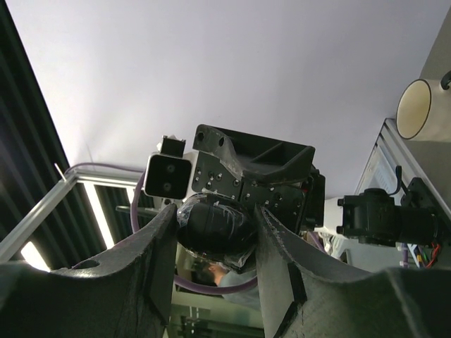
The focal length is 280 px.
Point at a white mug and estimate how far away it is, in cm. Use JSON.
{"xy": [423, 114], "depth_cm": 40.2}
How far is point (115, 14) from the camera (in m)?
0.60
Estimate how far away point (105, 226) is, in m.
3.17
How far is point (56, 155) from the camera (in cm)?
224.0
